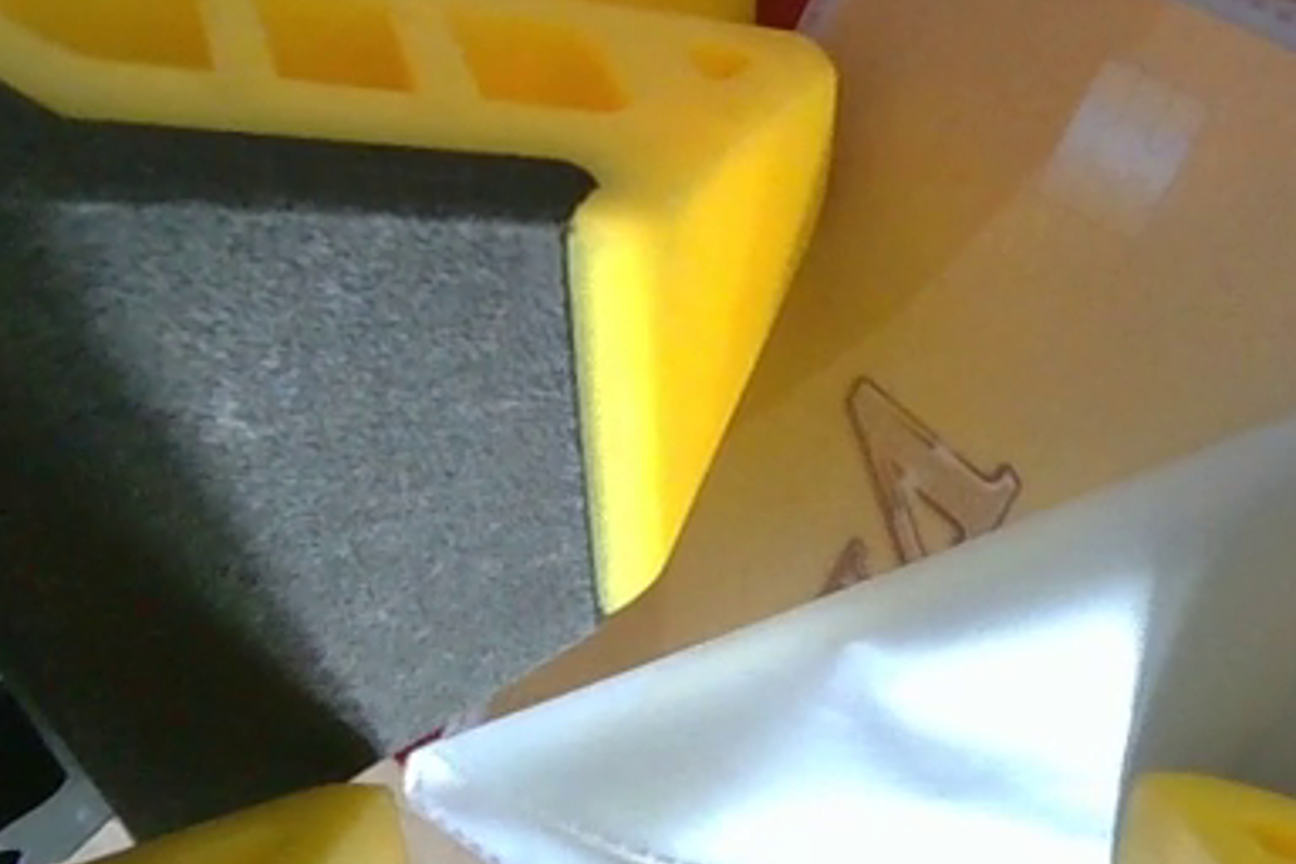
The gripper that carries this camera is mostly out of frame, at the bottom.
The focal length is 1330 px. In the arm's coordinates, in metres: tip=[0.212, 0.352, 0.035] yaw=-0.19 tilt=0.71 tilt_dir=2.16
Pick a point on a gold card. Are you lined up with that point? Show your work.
Gold card: pixel (1128, 231)
Spot straight below the gripper: (857, 794)
Offset right in the picture ≈ 0.022 m
Offset up in the picture ≈ 0.044 m
Picture right, in the arm's axes = (cos(yaw), sin(yaw)) = (cos(-0.19), sin(-0.19)) = (0.982, -0.189)
Picture up, in the arm's axes = (-sin(yaw), cos(yaw)) = (0.189, 0.982)
Move = offset right · picture right + offset up · picture up = 0.022 · (0.982, -0.189) + 0.044 · (0.189, 0.982) = (0.030, 0.039) m
Target = tip + move = (0.212, 0.352) + (0.030, 0.039) = (0.242, 0.391) m
Distance to move = √(0.030² + 0.039²) = 0.049 m
Lined up (within 0.02 m)? 0.049 ≥ 0.02, so no
